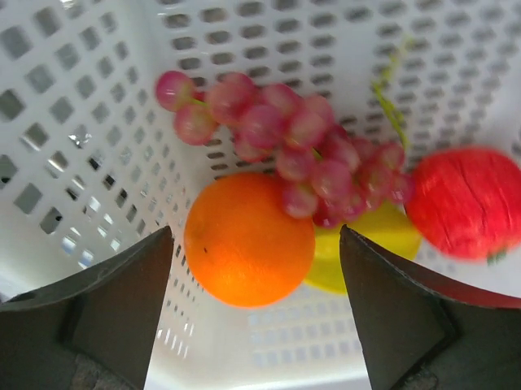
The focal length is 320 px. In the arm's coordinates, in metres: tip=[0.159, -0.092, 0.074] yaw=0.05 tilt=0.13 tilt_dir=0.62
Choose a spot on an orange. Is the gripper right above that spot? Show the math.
Orange: pixel (250, 253)
Where the gripper would land: (253, 227)
Offset right in the picture ~ -0.002 m
Offset up in the picture ~ -0.010 m
Picture right, in the arm's axes = (cos(yaw), sin(yaw)) = (cos(0.05), sin(0.05)) = (0.999, 0.050)
Picture up, in the arm's axes = (-sin(yaw), cos(yaw)) = (-0.050, 0.999)
Move = offset right * picture right + offset up * picture up = -0.002 * (0.999, 0.050) + (-0.010) * (-0.050, 0.999) = (-0.001, -0.010) m
Target = tip + move = (0.159, -0.092) + (-0.001, -0.010) = (0.158, -0.102) m
Length of the move = sqrt((-0.001)**2 + (-0.010)**2) = 0.010 m
Lined up (within 0.02 m)? 0.010 < 0.02, so yes
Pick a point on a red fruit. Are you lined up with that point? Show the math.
Red fruit: pixel (464, 206)
Where the gripper would land: (253, 227)
Offset right in the picture ~ 0.116 m
Offset up in the picture ~ -0.007 m (measured in the arm's xy plane; from this camera angle, the point appears above the landing spot)
Picture right, in the arm's axes = (cos(yaw), sin(yaw)) = (cos(0.05), sin(0.05)) = (0.999, 0.050)
Picture up, in the arm's axes = (-sin(yaw), cos(yaw)) = (-0.050, 0.999)
Move = offset right * picture right + offset up * picture up = 0.116 * (0.999, 0.050) + (-0.007) * (-0.050, 0.999) = (0.116, -0.001) m
Target = tip + move = (0.159, -0.092) + (0.116, -0.001) = (0.275, -0.093) m
Length of the move = sqrt(0.116**2 + (-0.001)**2) = 0.116 m
Lined up (within 0.02 m)? 0.116 >= 0.02, so no
